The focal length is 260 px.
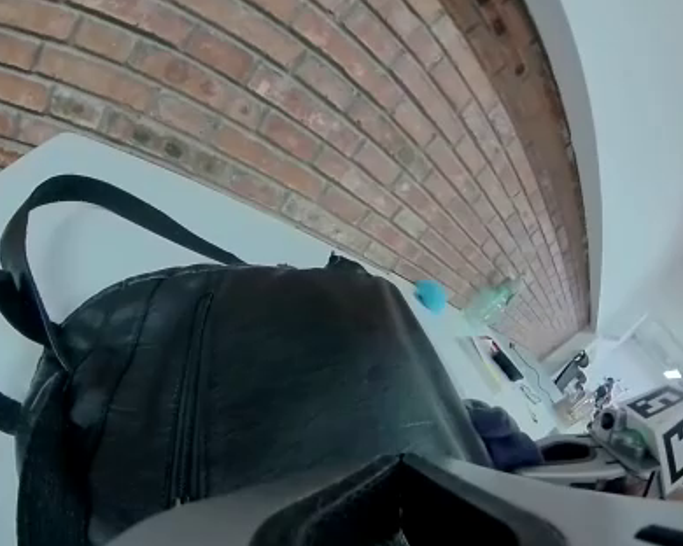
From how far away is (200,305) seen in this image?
0.205 metres

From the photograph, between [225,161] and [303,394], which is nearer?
[303,394]

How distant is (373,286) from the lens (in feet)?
0.902

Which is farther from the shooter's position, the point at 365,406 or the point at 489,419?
the point at 489,419

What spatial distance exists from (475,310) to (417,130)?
2.500 ft

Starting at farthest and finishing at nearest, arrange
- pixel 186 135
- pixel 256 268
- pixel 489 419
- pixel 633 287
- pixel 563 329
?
pixel 563 329 > pixel 633 287 > pixel 186 135 > pixel 256 268 > pixel 489 419

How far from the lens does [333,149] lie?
0.539m

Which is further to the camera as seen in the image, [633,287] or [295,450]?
[633,287]

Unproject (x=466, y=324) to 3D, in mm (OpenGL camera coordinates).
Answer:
(477, -188, -923)

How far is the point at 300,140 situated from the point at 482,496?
22.57 inches

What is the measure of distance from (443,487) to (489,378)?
0.731 meters

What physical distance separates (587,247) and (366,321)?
1453 millimetres

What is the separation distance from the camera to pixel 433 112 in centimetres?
53.3

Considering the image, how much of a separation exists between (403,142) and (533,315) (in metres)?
1.462

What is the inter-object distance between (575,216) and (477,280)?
1.777ft

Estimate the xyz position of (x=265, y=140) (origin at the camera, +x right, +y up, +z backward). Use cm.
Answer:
(-14.6, 24.9, -49.4)

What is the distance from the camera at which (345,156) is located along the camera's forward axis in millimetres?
556

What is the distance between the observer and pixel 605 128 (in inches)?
18.01

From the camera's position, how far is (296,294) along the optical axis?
0.229 m

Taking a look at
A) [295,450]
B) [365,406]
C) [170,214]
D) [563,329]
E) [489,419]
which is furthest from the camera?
[563,329]

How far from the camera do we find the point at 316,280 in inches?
9.88

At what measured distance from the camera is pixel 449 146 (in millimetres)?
591

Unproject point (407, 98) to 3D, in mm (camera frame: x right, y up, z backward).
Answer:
(119, 364, -505)
